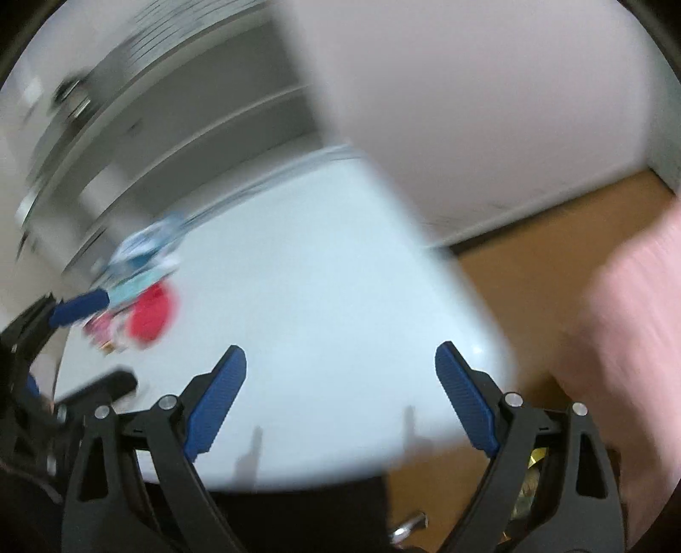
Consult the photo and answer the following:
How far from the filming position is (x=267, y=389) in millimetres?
158

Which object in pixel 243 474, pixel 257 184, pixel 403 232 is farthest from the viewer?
pixel 257 184

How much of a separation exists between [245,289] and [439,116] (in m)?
0.644

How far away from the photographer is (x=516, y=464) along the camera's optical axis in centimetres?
4.0

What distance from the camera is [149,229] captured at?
312mm

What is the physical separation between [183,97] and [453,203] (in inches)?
32.91

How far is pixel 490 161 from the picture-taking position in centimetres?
68.8

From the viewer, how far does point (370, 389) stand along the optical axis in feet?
0.464

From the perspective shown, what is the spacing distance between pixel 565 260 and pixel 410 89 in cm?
88.1

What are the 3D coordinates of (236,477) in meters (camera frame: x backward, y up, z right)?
(-0.122, -0.128, -0.067)

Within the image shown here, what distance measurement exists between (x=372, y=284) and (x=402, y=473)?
0.662 meters

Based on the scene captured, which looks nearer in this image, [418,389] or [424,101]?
[418,389]

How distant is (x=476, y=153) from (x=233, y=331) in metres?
0.804

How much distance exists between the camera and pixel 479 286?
2.761 ft

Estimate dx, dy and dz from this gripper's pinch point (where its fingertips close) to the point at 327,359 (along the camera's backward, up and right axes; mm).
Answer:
(-32, -14, -10)

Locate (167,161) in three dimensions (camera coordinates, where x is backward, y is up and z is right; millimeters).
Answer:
(-459, 271, -400)

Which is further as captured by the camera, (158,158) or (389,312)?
(158,158)

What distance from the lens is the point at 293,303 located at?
0.196 metres

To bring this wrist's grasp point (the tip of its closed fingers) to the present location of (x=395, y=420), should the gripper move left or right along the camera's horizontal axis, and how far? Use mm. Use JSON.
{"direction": "right", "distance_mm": 29}

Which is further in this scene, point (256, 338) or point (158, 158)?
point (158, 158)

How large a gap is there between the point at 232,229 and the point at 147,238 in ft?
0.534

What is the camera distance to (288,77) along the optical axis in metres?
0.411

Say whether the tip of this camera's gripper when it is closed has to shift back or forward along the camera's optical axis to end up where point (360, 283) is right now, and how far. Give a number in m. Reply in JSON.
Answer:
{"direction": "forward", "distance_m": 0.062}

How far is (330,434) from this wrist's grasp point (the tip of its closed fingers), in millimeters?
52

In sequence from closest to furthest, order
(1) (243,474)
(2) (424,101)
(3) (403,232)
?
(1) (243,474) → (3) (403,232) → (2) (424,101)

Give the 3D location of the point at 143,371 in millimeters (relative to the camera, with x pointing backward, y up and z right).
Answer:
(-195, -92, -199)

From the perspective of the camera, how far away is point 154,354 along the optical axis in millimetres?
205
